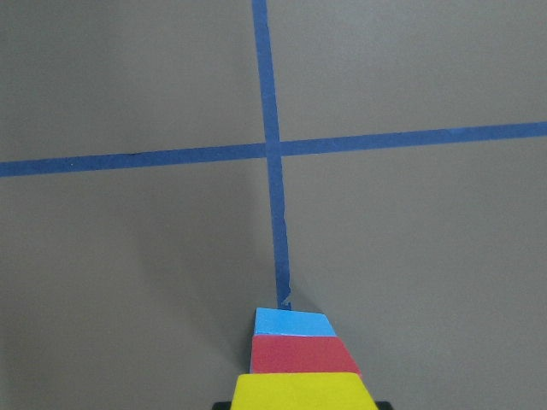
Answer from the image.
- Estimate the camera's range to the surface at <75, 348>. Give it in inches.
- 10.8 inches
- From the camera, how far is the surface at <257, 339> in inches?
- 8.6 inches
- does the camera sit more than 7 inches from the surface at <356, 104>
(Y/N)
- Y
- Tell me the distance from the viewpoint to the surface at <214, 211>. Give it in inches.
- 10.8 inches
- If you measured straight from the surface at <257, 339> to the surface at <356, 104> with a ruler, what would you get in inches?
- 6.6 inches
